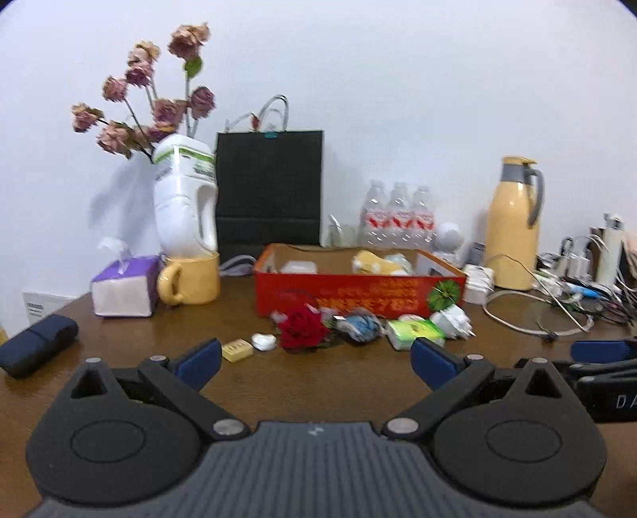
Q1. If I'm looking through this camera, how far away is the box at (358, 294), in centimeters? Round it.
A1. 42 cm

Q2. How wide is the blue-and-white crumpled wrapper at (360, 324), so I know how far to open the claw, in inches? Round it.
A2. 2 in

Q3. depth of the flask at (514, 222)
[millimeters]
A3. 554 mm

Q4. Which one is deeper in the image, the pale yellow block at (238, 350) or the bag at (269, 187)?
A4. the bag

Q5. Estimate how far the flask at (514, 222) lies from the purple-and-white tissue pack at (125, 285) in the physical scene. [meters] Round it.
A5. 0.76 m

